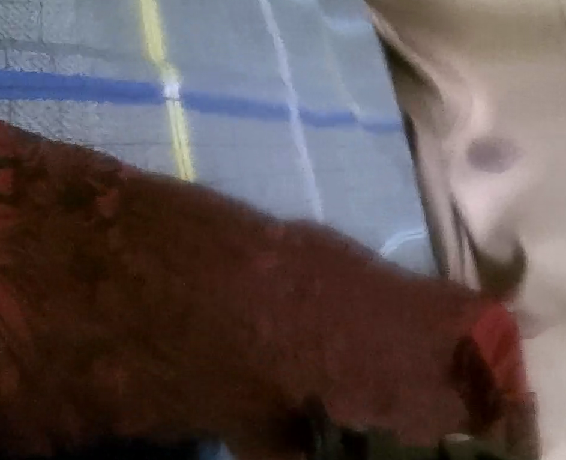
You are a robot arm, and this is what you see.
I'd like the distance from the camera to the spot at (484, 29).
16.9 in

I'd like the distance from the camera to the spot at (454, 11).
16.5 in

What's the range from the camera to the spot at (509, 93)?
20.3 in

What's the range from the camera to the spot at (413, 74)?
18.5 in

How far is the spot at (533, 110) from me, looking through this camera?
20.2 in

At what distance from the camera does the spot at (562, 189) appear?
19.6 in

What depth does the camera see the spot at (438, 35) at?
18.0 in

